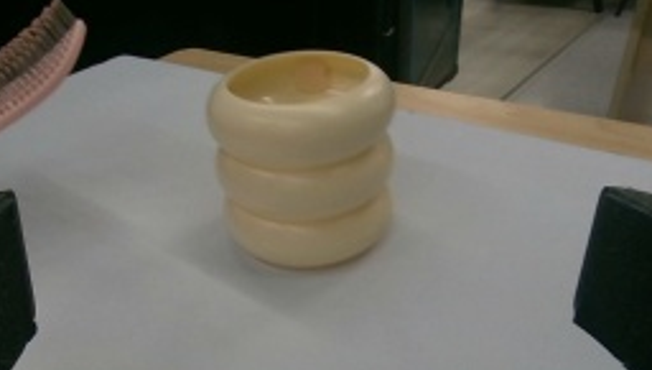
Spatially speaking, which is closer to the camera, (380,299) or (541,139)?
(380,299)

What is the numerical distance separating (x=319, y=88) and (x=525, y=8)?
3310 millimetres

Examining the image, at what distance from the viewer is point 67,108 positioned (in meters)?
0.546

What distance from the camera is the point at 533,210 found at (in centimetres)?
36.2

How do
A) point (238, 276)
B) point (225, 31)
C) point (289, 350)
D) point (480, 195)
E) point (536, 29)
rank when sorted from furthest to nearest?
point (536, 29)
point (225, 31)
point (480, 195)
point (238, 276)
point (289, 350)

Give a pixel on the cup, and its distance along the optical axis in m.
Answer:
(304,156), 0.278 m

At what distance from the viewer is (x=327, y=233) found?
30.5cm

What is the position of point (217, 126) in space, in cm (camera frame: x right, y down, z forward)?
(-5.7, -3.0, 28.7)

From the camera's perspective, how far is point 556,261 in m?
0.317

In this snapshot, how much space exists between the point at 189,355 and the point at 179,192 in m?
0.159

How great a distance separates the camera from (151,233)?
1.160 feet

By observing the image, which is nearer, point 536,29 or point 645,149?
point 645,149

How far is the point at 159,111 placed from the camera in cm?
52.8

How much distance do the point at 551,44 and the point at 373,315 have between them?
9.217 ft

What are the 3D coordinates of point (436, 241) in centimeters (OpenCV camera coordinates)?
(6.5, 3.4, 33.8)

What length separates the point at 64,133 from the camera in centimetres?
49.4

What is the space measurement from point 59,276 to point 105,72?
0.382 m

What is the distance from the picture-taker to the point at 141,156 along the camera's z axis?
0.447m
